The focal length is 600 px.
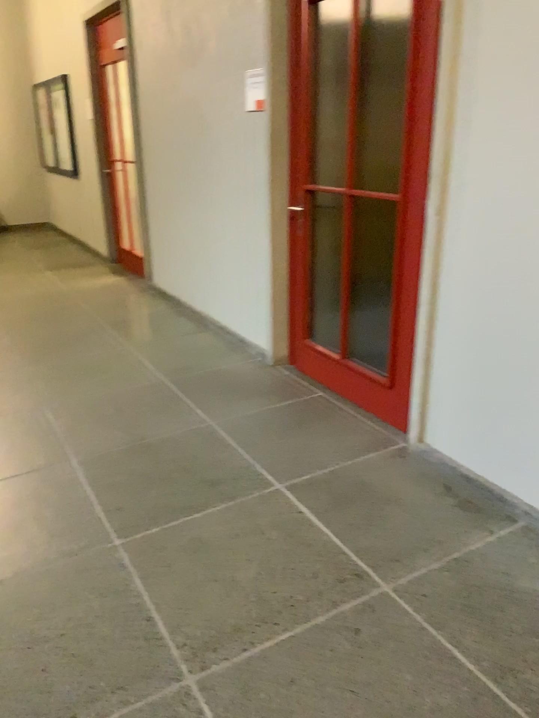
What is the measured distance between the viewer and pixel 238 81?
3594mm

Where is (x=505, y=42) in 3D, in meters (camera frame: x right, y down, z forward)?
(0.79, -1.03, 1.98)

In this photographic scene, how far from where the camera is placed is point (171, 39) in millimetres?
4312

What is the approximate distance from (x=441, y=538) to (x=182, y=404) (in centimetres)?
160

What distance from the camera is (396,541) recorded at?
2152 millimetres

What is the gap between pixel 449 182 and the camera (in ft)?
7.52

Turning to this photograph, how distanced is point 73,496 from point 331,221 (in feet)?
6.40

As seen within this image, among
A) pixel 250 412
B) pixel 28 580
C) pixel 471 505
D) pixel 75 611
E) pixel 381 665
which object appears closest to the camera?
pixel 381 665

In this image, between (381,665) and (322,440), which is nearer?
(381,665)

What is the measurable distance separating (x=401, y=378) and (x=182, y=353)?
1.68m

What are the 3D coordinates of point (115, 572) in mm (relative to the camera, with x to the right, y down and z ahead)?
(-517, 746, 2016)

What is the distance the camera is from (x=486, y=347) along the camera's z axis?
2.29 metres

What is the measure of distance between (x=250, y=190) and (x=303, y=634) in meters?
2.68

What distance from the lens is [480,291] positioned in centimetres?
226

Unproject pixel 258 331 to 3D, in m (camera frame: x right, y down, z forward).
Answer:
(-0.07, -0.13, 3.93)

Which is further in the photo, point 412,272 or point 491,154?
point 412,272

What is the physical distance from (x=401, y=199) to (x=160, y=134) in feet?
9.61

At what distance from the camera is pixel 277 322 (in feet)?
12.0

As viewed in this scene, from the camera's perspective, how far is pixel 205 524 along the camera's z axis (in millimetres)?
2266

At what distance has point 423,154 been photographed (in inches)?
97.0

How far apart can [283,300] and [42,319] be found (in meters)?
2.24

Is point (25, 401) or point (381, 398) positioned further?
point (25, 401)

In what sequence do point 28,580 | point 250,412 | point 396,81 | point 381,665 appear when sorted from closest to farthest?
point 381,665, point 28,580, point 250,412, point 396,81
